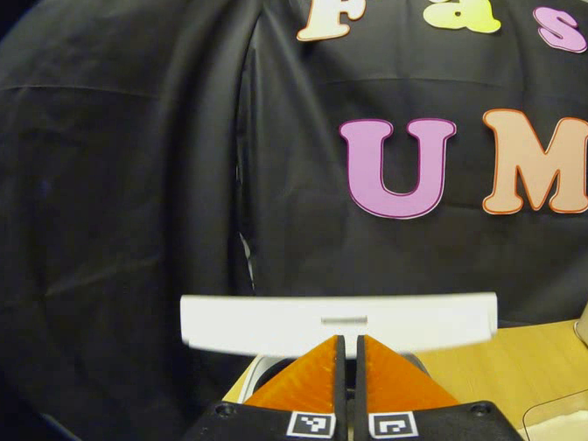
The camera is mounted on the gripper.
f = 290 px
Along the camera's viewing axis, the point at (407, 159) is 24.1 inches out.
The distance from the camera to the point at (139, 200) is 19.5 inches.
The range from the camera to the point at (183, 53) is 19.9 inches.
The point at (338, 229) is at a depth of 27.8 inches.
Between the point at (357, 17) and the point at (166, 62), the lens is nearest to the point at (166, 62).
